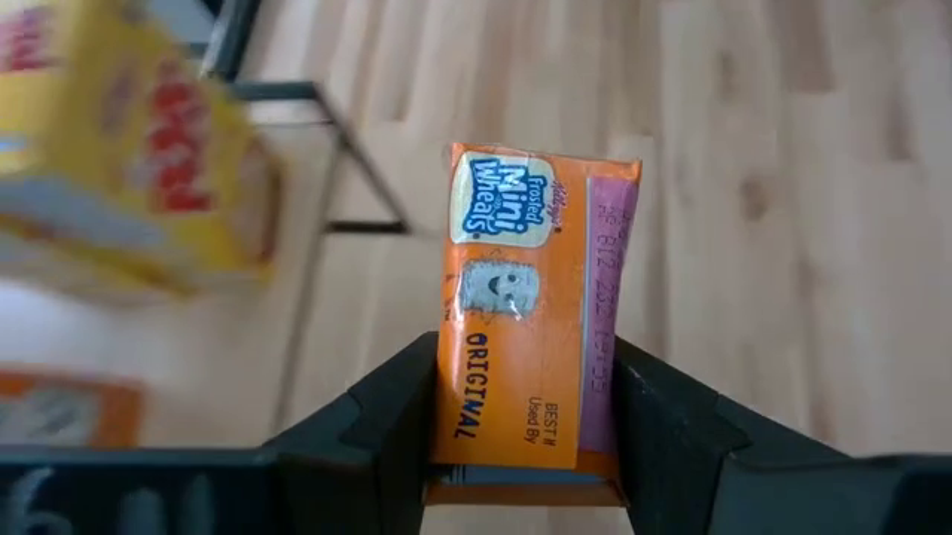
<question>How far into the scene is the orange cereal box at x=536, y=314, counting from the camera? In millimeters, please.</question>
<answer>approximately 89 mm</answer>
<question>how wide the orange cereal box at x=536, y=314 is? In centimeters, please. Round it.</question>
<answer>approximately 3 cm</answer>
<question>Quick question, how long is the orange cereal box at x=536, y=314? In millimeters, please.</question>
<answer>approximately 68 mm</answer>
